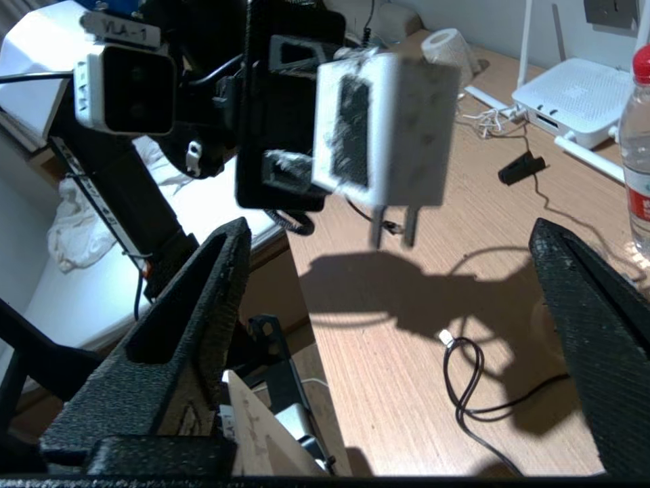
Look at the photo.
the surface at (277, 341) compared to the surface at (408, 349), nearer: surface at (408, 349)
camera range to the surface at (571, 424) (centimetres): 34
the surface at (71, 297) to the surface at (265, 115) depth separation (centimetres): 138
